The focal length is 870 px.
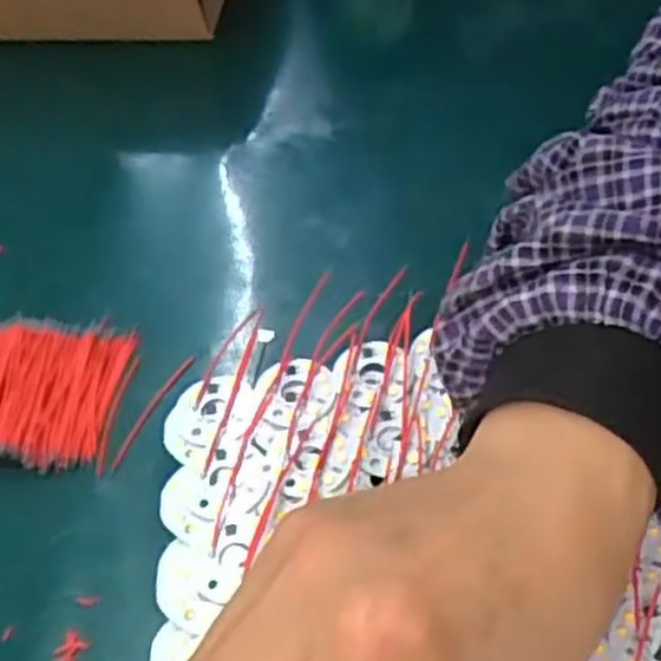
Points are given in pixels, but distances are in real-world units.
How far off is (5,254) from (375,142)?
200 mm

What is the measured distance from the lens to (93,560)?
1.069ft

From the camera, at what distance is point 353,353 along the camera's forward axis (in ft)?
1.13

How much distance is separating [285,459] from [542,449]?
112mm

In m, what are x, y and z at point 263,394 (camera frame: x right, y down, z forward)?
(-0.025, 0.025, 0.337)

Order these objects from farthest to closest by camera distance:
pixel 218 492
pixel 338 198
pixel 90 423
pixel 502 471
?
pixel 338 198 → pixel 90 423 → pixel 218 492 → pixel 502 471

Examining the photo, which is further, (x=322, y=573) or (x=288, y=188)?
(x=288, y=188)

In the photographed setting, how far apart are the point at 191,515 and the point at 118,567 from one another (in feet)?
0.13

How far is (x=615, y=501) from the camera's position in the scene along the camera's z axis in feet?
0.74

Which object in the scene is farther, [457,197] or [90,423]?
[457,197]

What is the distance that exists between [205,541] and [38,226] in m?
0.22

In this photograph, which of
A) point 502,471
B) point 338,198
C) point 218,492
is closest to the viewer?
point 502,471

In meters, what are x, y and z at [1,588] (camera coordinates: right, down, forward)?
(-0.119, 0.094, 0.323)

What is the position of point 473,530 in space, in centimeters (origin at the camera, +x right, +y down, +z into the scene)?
(3.5, 4.9, 21.1)

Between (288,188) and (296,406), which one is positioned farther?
(288,188)

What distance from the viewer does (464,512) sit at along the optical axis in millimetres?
217

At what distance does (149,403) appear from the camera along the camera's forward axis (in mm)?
367

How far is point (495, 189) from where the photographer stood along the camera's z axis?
0.44 m

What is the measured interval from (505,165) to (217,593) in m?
0.27

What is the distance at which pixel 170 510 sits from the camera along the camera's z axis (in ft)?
1.02

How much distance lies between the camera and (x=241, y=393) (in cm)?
33.8

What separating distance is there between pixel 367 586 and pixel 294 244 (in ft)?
0.80

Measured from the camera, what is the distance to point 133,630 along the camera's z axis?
307 millimetres
